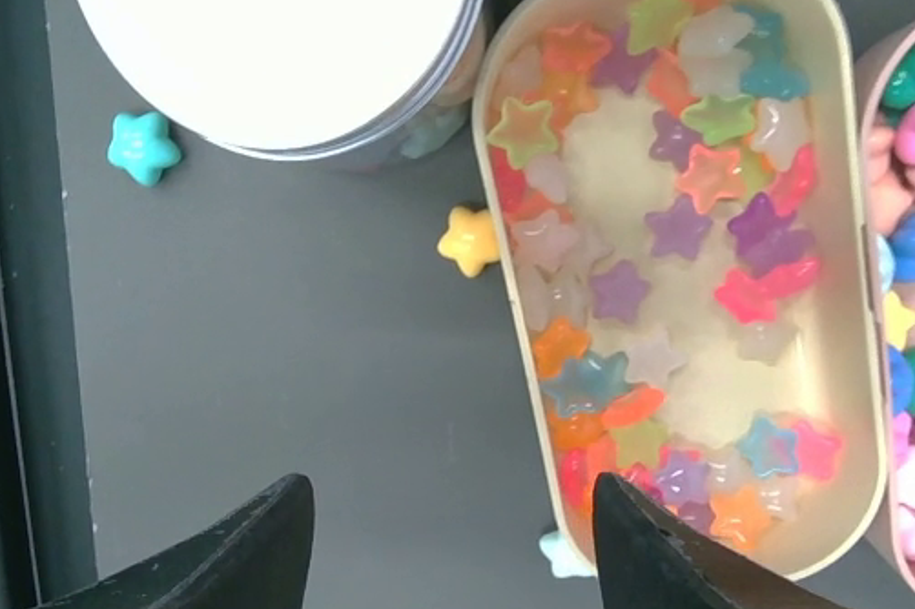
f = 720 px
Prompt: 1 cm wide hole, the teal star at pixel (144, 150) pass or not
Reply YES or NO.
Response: NO

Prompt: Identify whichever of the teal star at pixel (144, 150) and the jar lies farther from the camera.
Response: the teal star

